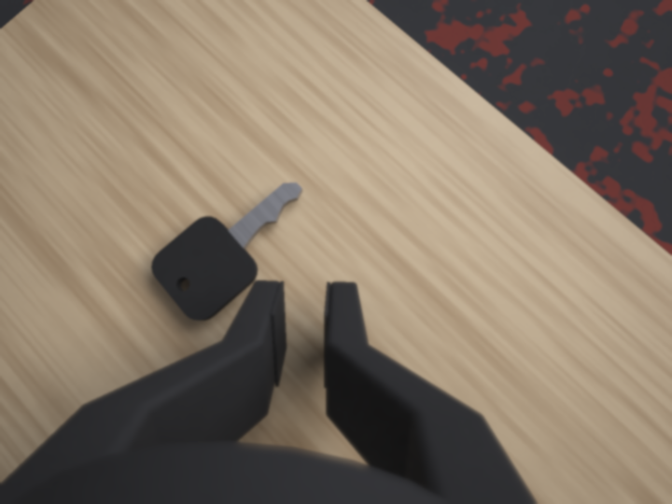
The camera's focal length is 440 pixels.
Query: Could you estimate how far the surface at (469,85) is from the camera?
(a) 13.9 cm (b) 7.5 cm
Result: a
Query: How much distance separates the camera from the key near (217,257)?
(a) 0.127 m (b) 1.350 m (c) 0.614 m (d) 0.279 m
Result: a
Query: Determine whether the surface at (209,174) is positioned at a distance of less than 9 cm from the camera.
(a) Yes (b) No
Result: b
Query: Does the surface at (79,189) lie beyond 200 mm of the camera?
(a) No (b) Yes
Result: a
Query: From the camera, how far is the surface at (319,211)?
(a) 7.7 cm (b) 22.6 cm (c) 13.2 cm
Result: c
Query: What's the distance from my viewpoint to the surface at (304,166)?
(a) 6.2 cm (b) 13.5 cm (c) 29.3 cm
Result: b
